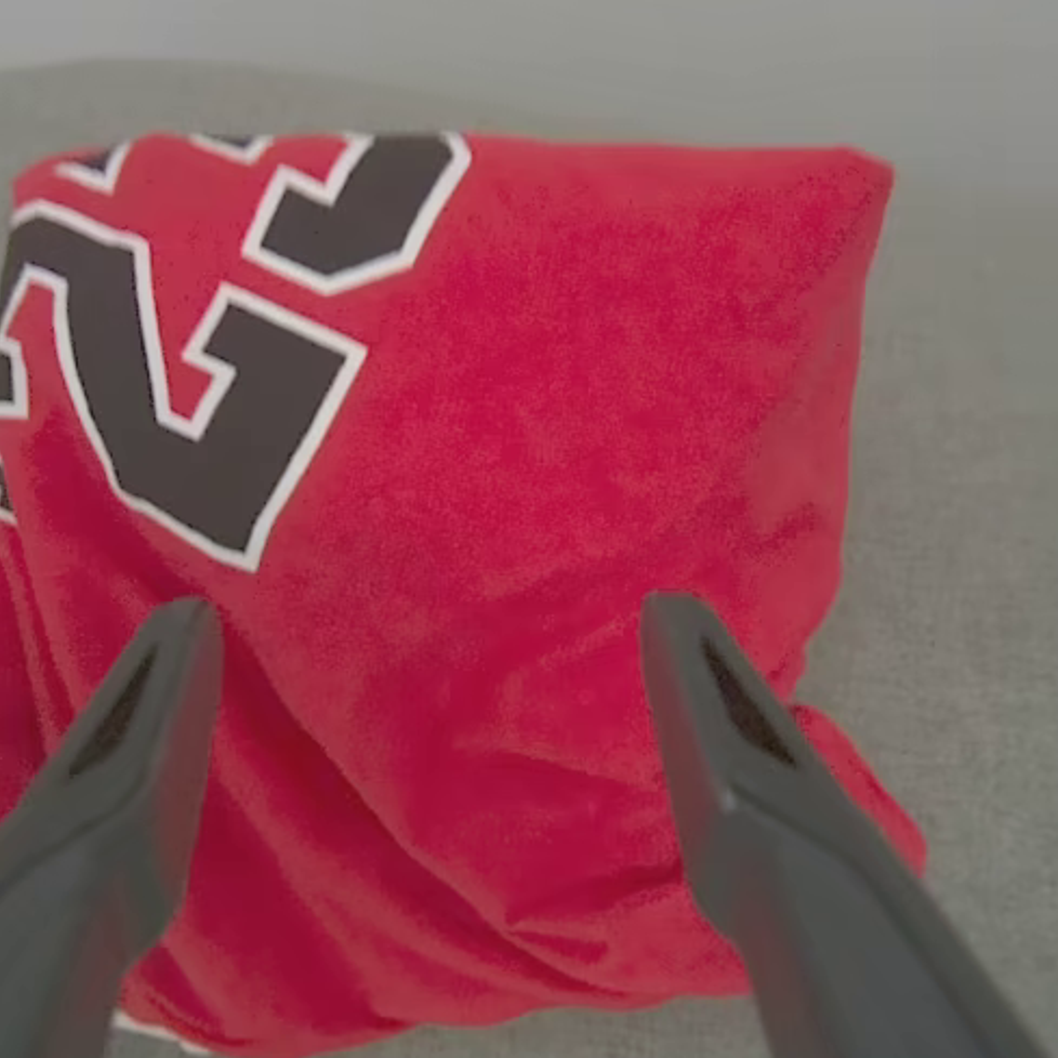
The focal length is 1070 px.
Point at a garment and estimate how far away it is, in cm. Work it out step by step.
Location: (483, 422)
Endpoints: (240, 1054), (359, 138)
Size in the image = √((359 − 240)² + (1054 − 138)²) = 924 px
Physical size ≈ 16.7 cm
Distance from the camera = focal length × physical size / size in the image = 1070 × 16.7 / 924 = 19.3 cm
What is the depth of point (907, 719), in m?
0.245
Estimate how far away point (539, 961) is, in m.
0.194
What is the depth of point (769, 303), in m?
0.190
